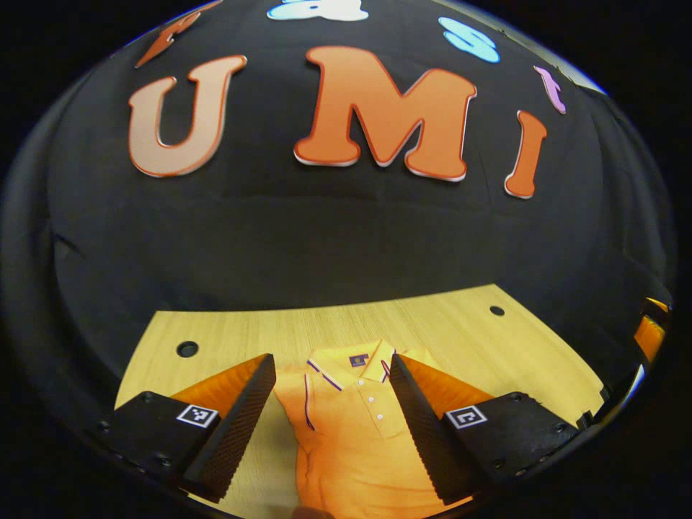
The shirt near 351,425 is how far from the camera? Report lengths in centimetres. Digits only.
28.4
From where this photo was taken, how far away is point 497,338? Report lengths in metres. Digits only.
0.500
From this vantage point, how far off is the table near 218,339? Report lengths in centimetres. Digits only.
44.9
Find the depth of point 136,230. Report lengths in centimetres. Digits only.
39.2
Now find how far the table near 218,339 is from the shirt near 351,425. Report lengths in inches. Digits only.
14.3
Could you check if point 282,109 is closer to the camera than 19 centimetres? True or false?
False.
